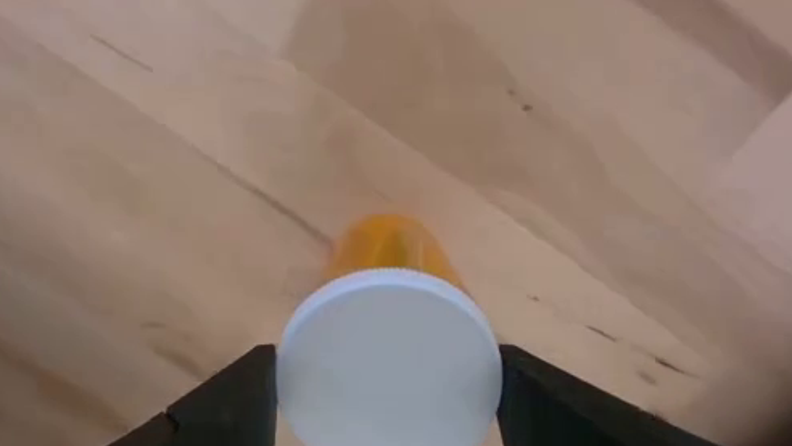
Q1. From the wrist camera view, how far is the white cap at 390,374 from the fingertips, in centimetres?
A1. 0.9 centimetres.

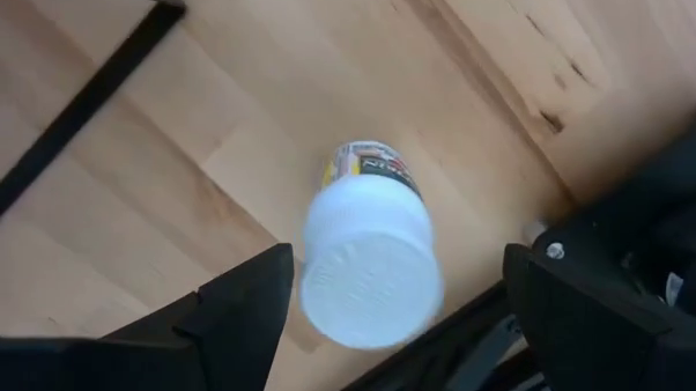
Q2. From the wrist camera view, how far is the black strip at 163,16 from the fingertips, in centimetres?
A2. 15.3 centimetres.

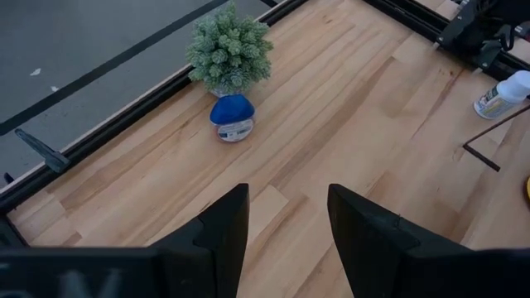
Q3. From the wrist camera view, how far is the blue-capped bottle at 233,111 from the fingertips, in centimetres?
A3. 31.1 centimetres.

